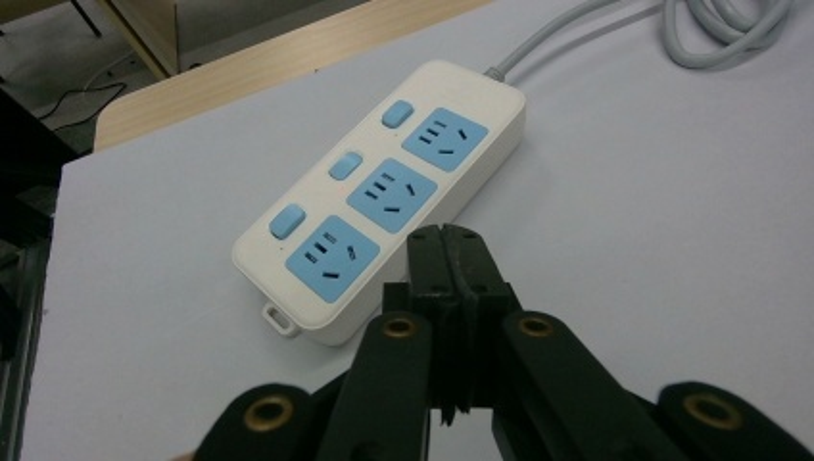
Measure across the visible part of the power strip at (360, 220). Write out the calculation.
Actual size ~ 17.5 cm
Endpoints: (264, 316), (498, 83)
Size in the image = sqrt((498 - 264)**2 + (316 - 83)**2) = 330 px
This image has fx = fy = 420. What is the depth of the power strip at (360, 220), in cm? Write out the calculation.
Distance = focal length * actual size / size in the image = 420 * 17.5 / 330 = 22.3 cm
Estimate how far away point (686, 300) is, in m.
0.186
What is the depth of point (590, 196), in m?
0.220
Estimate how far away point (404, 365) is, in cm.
6.3
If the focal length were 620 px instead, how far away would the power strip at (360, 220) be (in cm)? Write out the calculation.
Distance = focal length * actual size / size in the image = 620 * 17.5 / 330 = 32.9 cm
